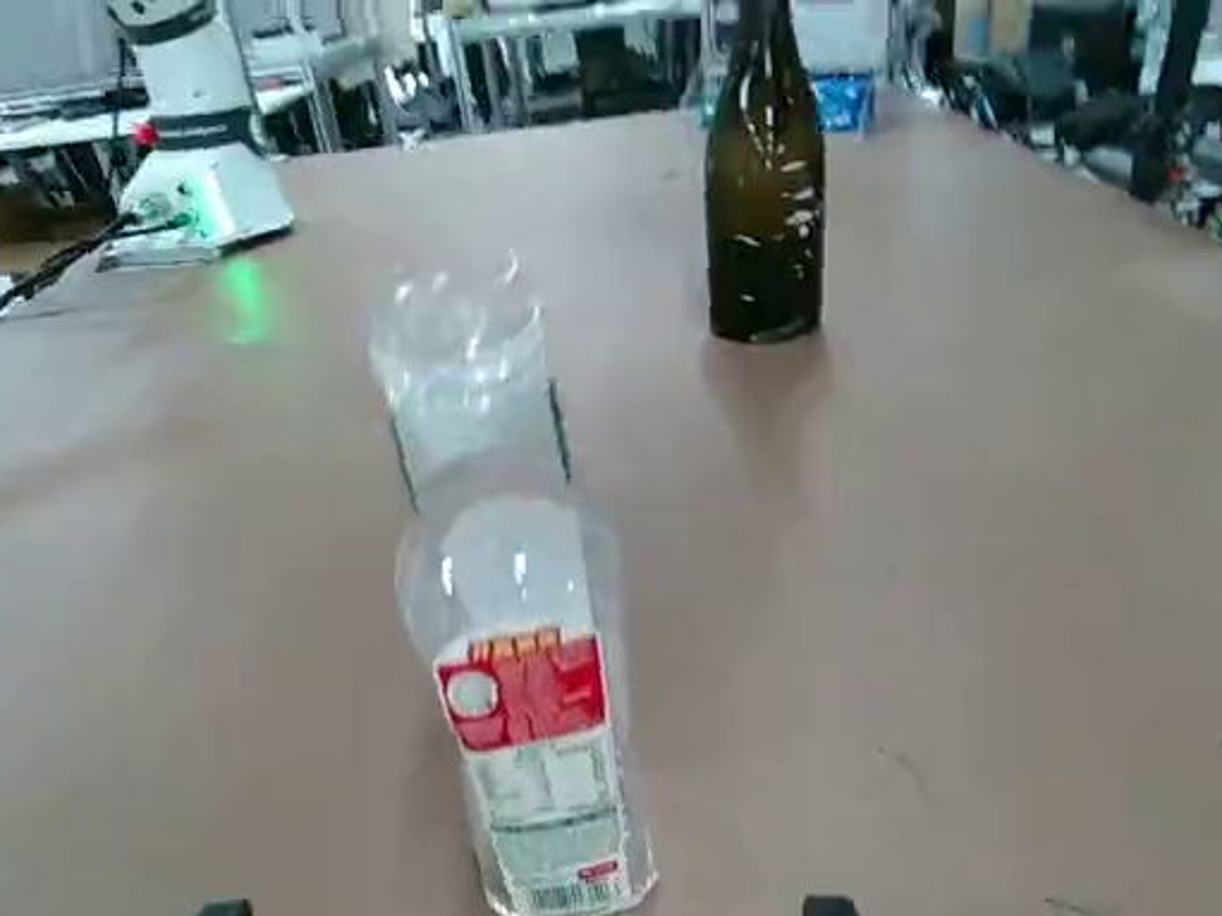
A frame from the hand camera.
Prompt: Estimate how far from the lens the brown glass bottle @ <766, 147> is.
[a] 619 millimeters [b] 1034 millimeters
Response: a

